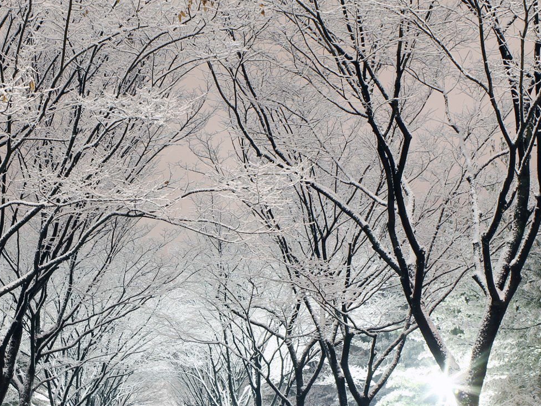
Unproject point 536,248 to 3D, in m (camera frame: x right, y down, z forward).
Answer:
(7.29, 1.28, 20.95)

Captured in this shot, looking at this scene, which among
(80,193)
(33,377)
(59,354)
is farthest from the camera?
(59,354)

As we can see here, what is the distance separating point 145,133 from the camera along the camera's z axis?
1433 cm

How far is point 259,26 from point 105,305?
1665 cm

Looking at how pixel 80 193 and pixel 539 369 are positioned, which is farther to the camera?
pixel 539 369

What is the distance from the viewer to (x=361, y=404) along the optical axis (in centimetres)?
1406

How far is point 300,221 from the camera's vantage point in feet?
51.8

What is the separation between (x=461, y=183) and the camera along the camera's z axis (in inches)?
560

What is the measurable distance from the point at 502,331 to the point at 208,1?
16134 millimetres

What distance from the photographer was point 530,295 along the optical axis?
2213 cm

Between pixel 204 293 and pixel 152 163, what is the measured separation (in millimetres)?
11398

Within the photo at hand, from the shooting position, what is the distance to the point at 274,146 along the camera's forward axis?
13197 mm

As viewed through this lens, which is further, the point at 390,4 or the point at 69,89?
the point at 69,89

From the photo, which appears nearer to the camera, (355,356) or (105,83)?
(105,83)

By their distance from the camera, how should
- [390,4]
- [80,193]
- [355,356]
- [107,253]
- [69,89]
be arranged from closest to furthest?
1. [390,4]
2. [80,193]
3. [69,89]
4. [107,253]
5. [355,356]

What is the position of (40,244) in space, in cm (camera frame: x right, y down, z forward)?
(-458, 84, 1362)

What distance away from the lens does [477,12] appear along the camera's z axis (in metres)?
8.34

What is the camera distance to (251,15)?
1145cm

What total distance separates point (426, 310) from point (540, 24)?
220 inches

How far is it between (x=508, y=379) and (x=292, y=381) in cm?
677

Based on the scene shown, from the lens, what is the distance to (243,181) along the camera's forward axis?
34.5 ft

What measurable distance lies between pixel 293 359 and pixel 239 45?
38.5 ft

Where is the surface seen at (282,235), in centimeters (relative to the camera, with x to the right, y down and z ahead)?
(19, 61, 1360)
